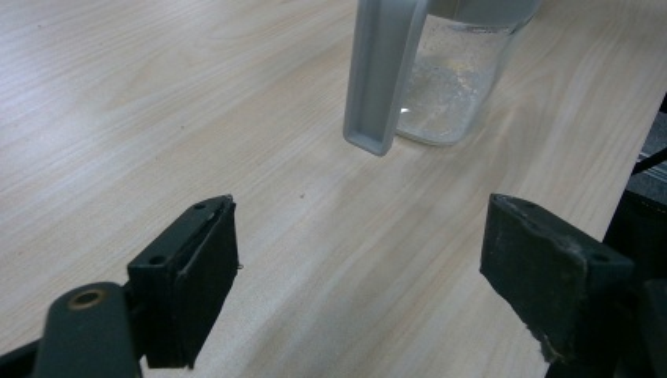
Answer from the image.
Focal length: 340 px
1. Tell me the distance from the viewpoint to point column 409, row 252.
0.148m
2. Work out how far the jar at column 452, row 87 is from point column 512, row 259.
0.098m
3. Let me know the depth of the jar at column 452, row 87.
0.157m
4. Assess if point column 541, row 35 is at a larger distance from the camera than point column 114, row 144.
yes
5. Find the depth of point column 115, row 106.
0.196m
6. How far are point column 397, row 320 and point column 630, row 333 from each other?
0.080m
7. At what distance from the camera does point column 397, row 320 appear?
0.131m
